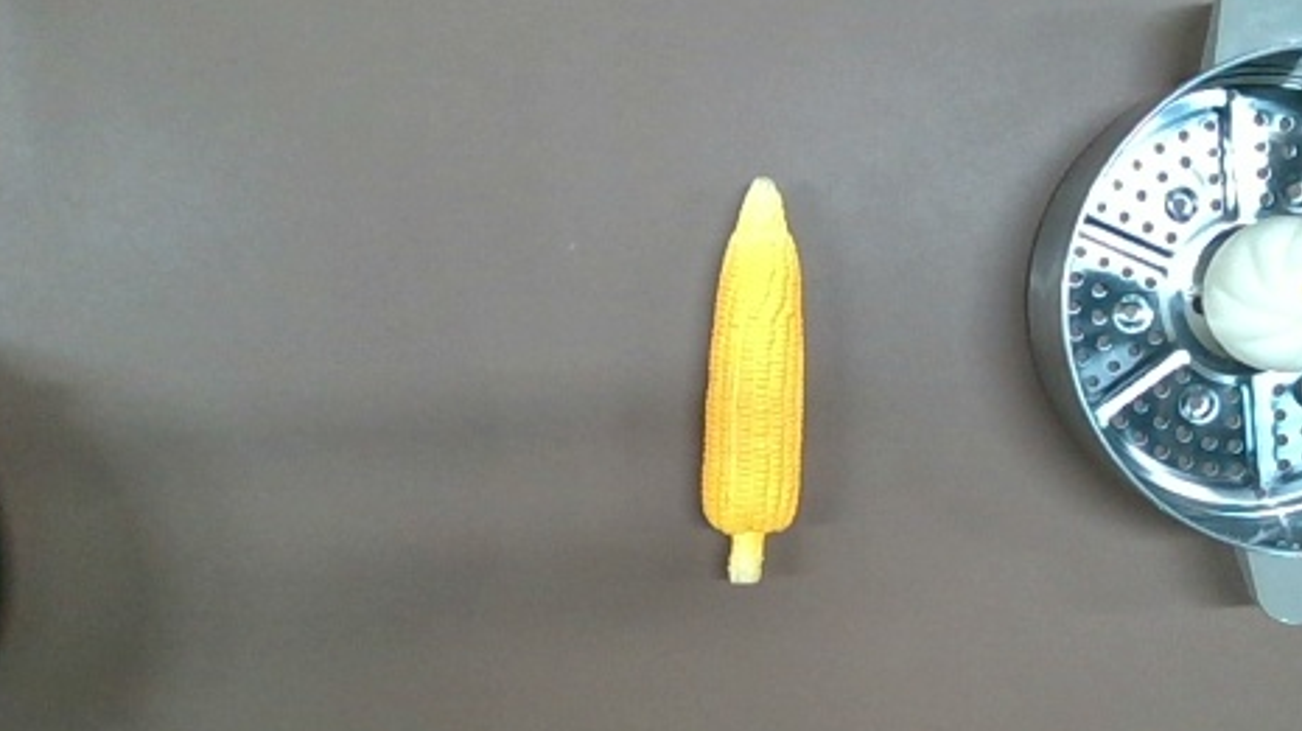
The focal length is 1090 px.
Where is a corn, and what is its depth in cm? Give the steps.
Position in the image: (760, 351)
Opposite edges: (744, 584), (767, 181)
Apparent size = sqrt((767 - 744)^2 + (584 - 181)^2) = 404 px
Real size: about 20.8 cm
Distance from the camera = focal length * real size / apparent size = 1090 * 20.8 / 404 = 56.1 cm
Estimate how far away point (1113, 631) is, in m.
0.59
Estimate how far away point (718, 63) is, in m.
0.56
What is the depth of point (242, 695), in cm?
60.5
